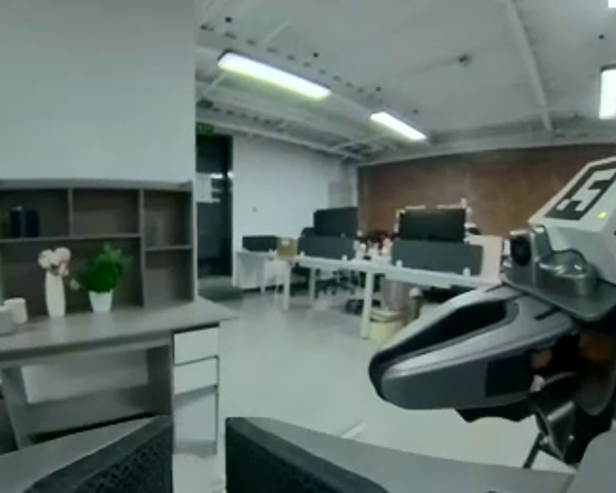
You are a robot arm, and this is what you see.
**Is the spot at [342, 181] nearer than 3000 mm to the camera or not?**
no

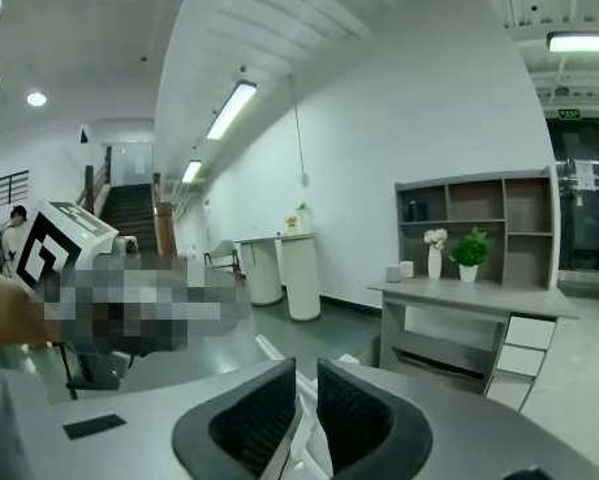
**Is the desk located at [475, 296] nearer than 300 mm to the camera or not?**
no

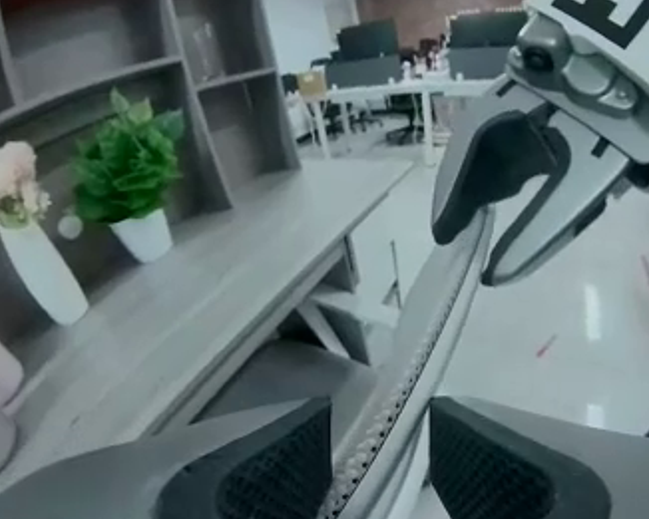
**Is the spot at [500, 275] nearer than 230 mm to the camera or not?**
yes

